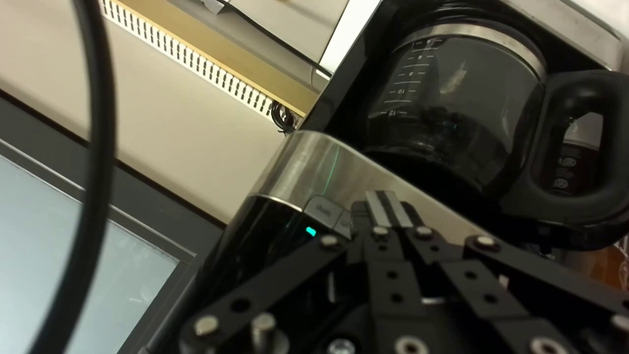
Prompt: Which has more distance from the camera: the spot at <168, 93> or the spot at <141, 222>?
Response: The spot at <168, 93>

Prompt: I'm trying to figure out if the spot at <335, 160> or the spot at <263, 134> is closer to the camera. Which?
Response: The spot at <335, 160>

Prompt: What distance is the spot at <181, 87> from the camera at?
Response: 65.3 cm

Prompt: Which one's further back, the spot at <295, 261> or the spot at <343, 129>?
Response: The spot at <343, 129>

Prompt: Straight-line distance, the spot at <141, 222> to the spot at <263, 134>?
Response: 24.8 cm

